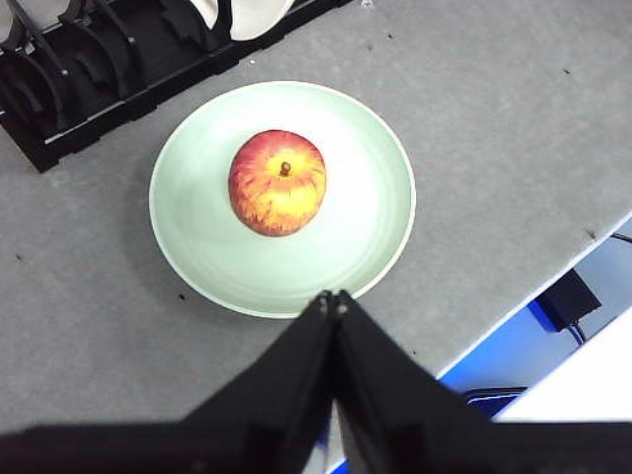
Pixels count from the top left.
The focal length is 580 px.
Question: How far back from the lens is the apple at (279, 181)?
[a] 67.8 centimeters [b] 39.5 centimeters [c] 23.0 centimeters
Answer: [b] 39.5 centimeters

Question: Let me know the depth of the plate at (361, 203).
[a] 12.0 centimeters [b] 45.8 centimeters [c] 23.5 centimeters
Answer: [b] 45.8 centimeters

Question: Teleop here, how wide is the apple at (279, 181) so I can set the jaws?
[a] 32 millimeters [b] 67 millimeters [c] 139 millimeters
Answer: [b] 67 millimeters

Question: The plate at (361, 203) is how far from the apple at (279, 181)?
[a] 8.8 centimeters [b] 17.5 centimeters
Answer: [a] 8.8 centimeters

